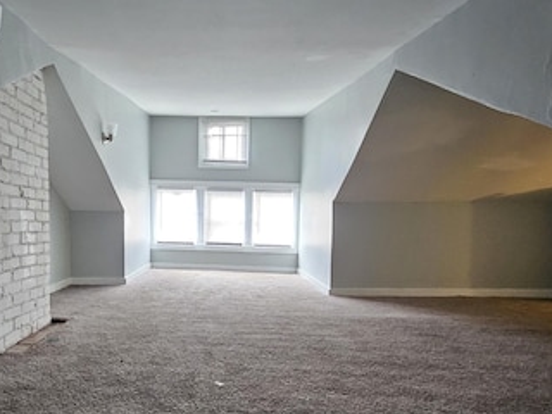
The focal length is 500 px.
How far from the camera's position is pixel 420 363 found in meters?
3.40

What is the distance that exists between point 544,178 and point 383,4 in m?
3.75

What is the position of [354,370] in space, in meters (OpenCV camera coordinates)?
(0.48, 1.04, 3.17)

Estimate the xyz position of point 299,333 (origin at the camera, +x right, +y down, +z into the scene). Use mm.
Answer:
(174, 1042, 4058)

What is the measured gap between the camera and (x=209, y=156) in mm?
7986

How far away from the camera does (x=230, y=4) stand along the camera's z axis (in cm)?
315

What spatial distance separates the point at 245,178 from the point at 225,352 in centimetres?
475

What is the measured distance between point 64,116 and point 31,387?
2891 mm

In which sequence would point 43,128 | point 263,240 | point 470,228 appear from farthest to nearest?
point 263,240
point 470,228
point 43,128

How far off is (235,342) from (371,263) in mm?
2993

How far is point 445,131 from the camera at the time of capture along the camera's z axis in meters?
5.12

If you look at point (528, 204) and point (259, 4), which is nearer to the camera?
point (259, 4)

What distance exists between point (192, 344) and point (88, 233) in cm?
333

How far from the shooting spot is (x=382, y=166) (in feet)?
18.4

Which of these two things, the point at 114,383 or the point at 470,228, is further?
the point at 470,228

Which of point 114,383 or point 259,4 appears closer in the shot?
point 114,383

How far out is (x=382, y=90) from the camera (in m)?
4.54

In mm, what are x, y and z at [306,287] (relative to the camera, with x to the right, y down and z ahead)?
(363, 1070, 6592)

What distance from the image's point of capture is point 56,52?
4028mm

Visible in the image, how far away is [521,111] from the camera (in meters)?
2.63

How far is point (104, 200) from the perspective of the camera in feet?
19.8

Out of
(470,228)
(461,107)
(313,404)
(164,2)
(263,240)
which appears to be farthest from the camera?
(263,240)

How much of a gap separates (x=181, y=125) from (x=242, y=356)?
17.1 ft
